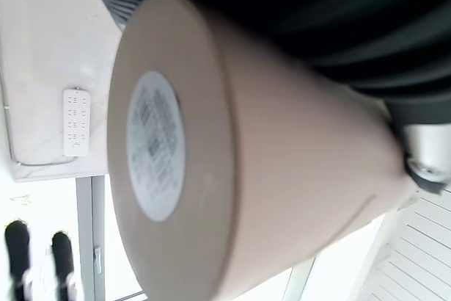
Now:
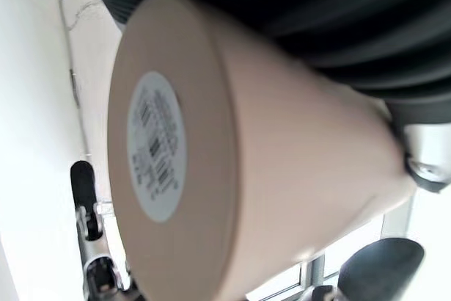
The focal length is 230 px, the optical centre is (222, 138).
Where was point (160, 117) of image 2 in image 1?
moved
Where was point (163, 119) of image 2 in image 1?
moved
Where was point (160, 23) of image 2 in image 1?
moved
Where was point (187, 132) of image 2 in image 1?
moved
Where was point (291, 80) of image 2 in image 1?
moved
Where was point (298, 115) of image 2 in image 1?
moved
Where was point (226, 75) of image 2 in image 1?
moved
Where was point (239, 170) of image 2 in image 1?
moved
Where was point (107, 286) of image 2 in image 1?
out of view
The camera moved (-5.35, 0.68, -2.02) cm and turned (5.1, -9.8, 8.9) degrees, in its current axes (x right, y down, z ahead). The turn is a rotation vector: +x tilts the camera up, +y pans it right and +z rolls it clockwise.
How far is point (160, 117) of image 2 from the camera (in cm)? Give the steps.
Same point in image 1: it moved, so can't triangulate
Depth by eye ≈ 7.0 cm
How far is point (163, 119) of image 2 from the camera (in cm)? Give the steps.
Same point in image 1: it moved, so can't triangulate
Depth by eye ≈ 7.0 cm
